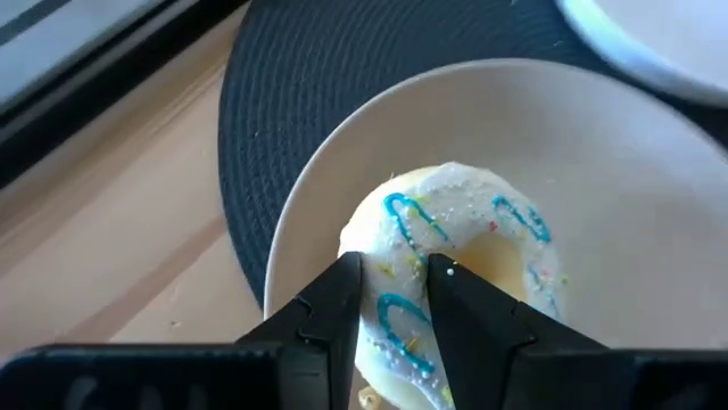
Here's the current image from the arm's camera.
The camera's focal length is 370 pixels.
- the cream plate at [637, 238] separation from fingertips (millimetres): 125
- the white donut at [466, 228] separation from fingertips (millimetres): 24
